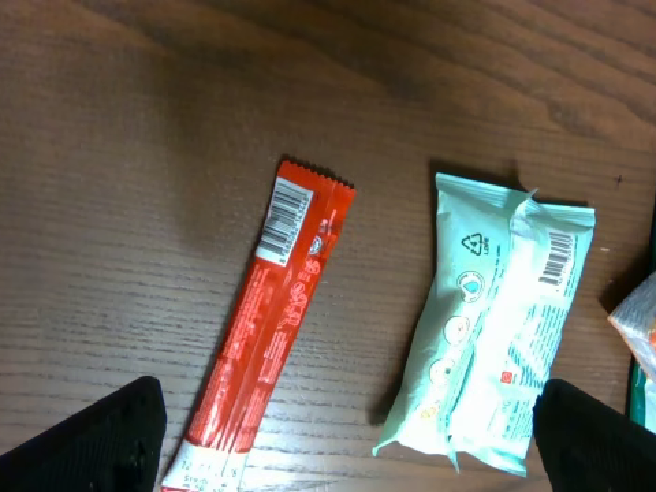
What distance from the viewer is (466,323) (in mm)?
182

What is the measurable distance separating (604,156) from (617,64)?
0.043m

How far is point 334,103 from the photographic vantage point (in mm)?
184

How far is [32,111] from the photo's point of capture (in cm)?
16.6

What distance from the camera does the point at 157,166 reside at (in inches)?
6.94

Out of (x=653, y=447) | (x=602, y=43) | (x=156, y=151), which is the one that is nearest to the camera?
(x=653, y=447)

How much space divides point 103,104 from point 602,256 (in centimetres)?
23.7

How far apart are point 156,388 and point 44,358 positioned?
0.116 meters

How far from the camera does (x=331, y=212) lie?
0.607ft

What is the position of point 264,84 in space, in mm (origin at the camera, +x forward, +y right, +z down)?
(178, -25, -65)

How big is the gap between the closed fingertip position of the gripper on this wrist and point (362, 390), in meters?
0.118

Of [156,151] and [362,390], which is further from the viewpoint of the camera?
[362,390]

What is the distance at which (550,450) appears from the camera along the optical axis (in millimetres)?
88

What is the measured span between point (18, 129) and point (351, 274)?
5.48 inches

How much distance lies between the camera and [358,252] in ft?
0.643

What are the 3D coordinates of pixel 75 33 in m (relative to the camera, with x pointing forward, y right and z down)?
(0.164, -0.092, -0.077)

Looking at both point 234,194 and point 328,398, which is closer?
point 234,194

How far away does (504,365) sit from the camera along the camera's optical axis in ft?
0.643

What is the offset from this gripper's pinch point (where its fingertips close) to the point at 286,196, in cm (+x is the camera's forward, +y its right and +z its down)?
(8.6, -2.0, -5.4)

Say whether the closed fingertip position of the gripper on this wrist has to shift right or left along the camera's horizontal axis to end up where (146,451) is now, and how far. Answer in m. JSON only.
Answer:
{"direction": "left", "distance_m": 0.039}

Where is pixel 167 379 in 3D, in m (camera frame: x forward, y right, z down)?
(0.190, -0.068, 0.057)

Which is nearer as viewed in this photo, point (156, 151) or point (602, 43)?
point (156, 151)

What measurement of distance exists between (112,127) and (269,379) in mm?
119

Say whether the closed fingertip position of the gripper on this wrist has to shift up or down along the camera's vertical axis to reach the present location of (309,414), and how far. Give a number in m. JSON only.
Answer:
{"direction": "down", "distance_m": 0.044}

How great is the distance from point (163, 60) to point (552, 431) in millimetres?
174

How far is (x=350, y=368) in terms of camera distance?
0.671ft

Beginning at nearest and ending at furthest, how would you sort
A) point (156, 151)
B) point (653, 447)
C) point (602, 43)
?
point (653, 447)
point (156, 151)
point (602, 43)
